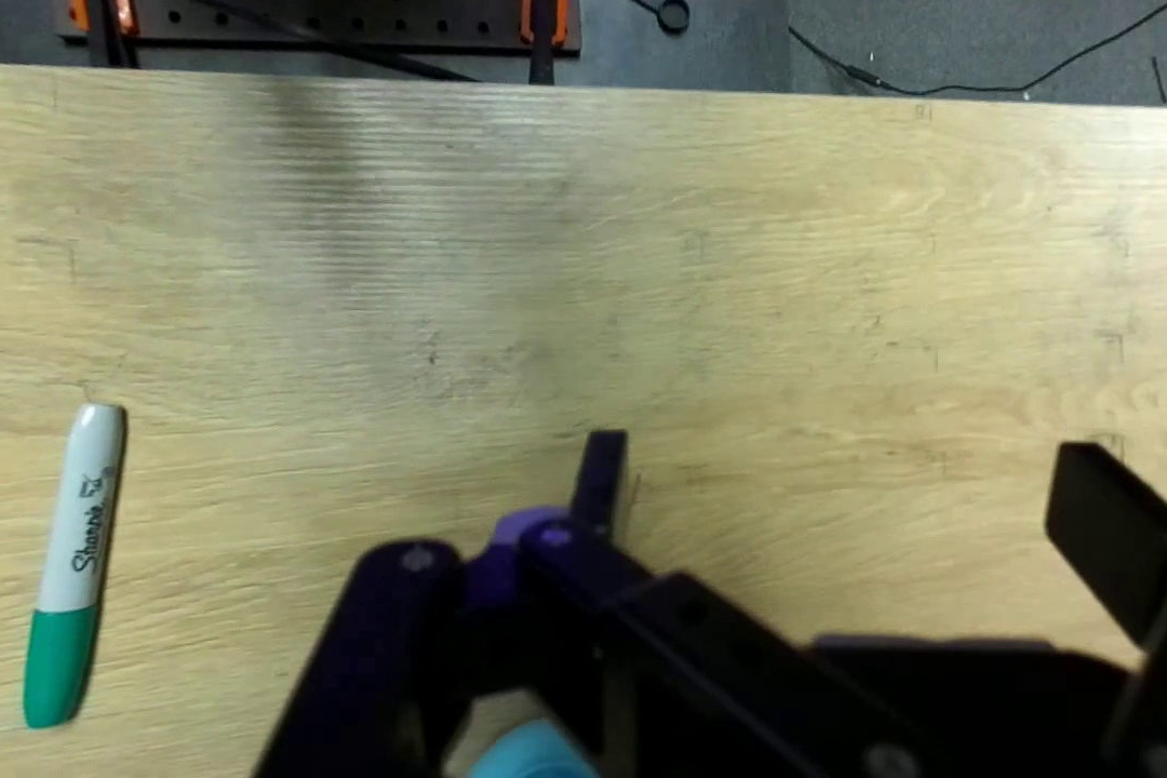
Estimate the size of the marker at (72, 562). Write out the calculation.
True size: about 14.0 cm
Edge pixels: (47, 726), (98, 404)
Size in the image = sqrt((98 - 47)^2 + (726 - 404)^2) = 326 px
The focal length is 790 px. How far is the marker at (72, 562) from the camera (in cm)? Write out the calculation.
Depth = focal length * true size / size in the image = 790 * 14.0 / 326 = 33.9 cm
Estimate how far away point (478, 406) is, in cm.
38.2
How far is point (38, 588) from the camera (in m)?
0.342
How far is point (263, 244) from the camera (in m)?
0.355
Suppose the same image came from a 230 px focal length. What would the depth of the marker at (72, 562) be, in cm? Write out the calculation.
Depth = focal length * true size / size in the image = 230 * 14.0 / 326 = 9.9 cm
